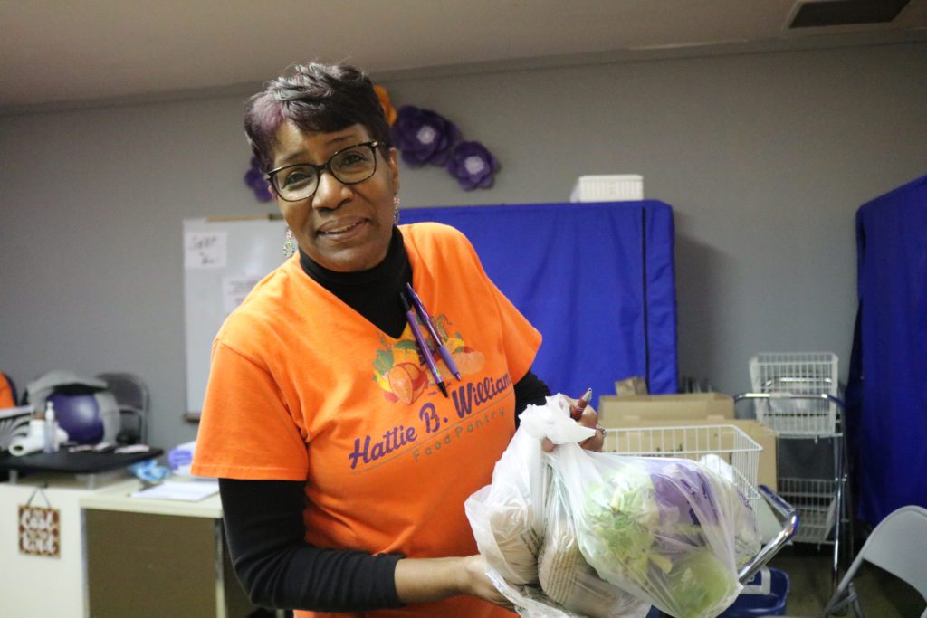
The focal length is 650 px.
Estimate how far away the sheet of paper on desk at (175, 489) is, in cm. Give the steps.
Opposite edges: (131, 494), (218, 491)
Actual size ≈ 34.0 cm
Apparent size = √((218 − 131)² + (494 − 491)²) = 87 px
Depth = focal length × actual size ÷ apparent size = 650 × 34.0 ÷ 87 = 254.0 cm
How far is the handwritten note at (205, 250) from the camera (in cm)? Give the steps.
Opposite edges: (183, 250), (227, 250)
Actual size ≈ 26.3 cm
Apparent size = 227 − 183 = 44 px
Depth = focal length × actual size ÷ apparent size = 650 × 26.3 ÷ 44 = 388.5 cm
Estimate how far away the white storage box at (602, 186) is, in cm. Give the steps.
Opposite edges: (572, 189), (643, 187)
Actual size ≈ 32.2 cm
Apparent size = √((643 − 572)² + (189 − 187)²) = 71 px
Depth = focal length × actual size ÷ apparent size = 650 × 32.2 ÷ 71 = 294.8 cm
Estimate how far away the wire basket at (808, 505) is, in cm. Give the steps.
Opposite edges: (810, 478), (810, 543)
Actual size ≈ 30.9 cm
Apparent size = 543 − 478 = 65 px
Depth = focal length × actual size ÷ apparent size = 650 × 30.9 ÷ 65 = 309.0 cm
